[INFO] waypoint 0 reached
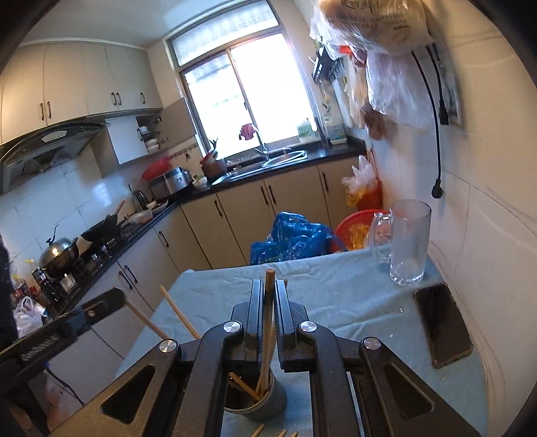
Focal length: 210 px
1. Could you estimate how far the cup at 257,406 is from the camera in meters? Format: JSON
{"estimate_m": 0.16}
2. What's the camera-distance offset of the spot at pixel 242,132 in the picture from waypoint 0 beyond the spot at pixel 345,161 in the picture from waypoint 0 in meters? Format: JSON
{"estimate_m": 0.34}
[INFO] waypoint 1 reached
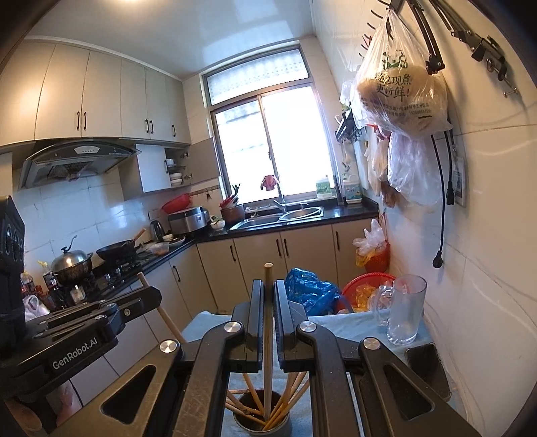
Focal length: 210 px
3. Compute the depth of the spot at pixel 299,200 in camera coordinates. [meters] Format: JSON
{"estimate_m": 1.98}
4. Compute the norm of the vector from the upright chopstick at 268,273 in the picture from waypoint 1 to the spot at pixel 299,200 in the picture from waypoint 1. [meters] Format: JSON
{"estimate_m": 1.92}
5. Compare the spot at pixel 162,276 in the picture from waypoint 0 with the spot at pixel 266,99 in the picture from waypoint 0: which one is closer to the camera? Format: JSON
{"estimate": "spot at pixel 162,276 in the picture from waypoint 0"}
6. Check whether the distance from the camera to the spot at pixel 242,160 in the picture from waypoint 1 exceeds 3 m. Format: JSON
{"estimate": false}
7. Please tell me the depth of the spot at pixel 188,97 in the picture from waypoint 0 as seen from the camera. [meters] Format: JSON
{"estimate_m": 1.68}
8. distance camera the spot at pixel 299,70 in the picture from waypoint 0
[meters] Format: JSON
{"estimate_m": 1.41}
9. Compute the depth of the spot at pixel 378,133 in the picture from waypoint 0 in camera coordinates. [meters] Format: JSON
{"estimate_m": 0.72}
